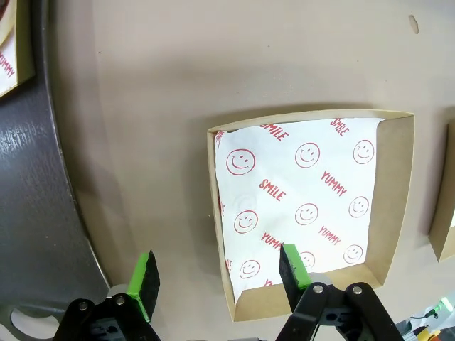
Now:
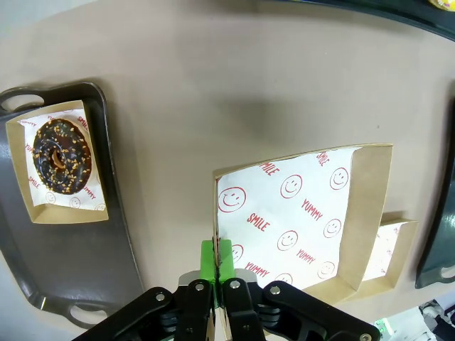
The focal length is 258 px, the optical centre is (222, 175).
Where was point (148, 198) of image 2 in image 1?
[108, 57]
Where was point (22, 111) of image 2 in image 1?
out of view
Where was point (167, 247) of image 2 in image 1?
[147, 169]
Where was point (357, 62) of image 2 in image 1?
out of view
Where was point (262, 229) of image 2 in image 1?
moved
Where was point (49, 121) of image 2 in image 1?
out of view
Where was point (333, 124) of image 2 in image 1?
out of view
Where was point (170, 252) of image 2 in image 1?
[153, 181]
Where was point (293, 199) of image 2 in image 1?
moved
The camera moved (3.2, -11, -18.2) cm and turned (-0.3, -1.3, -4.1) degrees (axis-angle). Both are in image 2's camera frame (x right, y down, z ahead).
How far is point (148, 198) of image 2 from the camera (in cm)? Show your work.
Match in image 1: (108, 57)
Lens distortion: too large to triangulate
Depth ≈ 32.5 cm
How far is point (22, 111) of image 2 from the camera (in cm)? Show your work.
Match in image 1: out of view, so can't triangulate
Depth ≈ 27.5 cm
